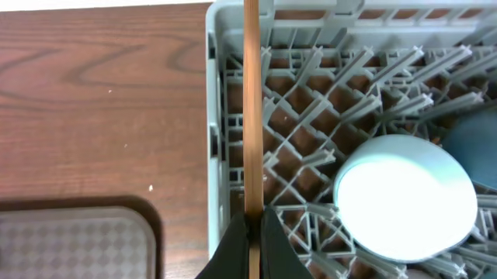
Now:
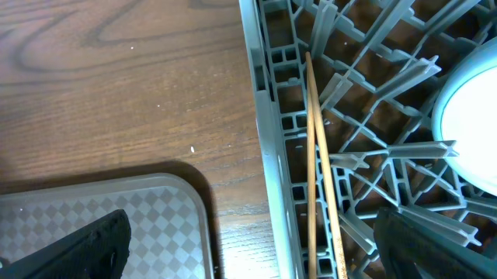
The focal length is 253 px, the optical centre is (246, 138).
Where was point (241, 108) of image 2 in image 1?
[197, 158]
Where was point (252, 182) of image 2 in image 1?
[199, 222]
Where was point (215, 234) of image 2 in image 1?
[161, 265]
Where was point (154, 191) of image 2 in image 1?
[109, 222]
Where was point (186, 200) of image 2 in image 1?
[139, 232]
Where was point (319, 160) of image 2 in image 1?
hidden
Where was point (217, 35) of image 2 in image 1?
[186, 94]
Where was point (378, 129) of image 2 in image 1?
[302, 188]
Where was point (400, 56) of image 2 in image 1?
[321, 136]
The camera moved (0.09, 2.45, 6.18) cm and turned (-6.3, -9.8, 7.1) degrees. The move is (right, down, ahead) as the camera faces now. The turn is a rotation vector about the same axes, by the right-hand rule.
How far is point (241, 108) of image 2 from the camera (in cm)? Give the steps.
Same point in image 1: (197, 158)
Lens distortion: small
Corrected for the turn = (197, 158) rotated by (6.3, 9.8, -7.1) degrees = (242, 133)
Disparity in y = 133 − 108 = 25 px
Pixels from centre = 133 − 138 = -5 px
Depth = (focal length × move down − pixels from centre × move ahead) ÷ disparity = (253 × 2.45 − (-5) × 6.18) ÷ 25 = (619.85 − (-30.9)) ÷ 25 = 650.75 ÷ 25 = 26.0 cm
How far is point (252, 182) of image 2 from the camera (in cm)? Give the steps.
Same point in image 1: (199, 222)
Lens distortion: small
Corrected for the turn = (199, 222) rotated by (6.3, 9.8, -7.1) degrees = (252, 193)
Disparity in y = 193 − 182 = 11 px
Pixels from centre = 193 − 138 = 55 px
Depth = (focal length × move down − pixels from centre × move ahead) ÷ disparity = (253 × 2.45 − 55 × 6.18) ÷ 11 = (619.85 − 339.9) ÷ 11 = 279.95 ÷ 11 = 25.4 cm
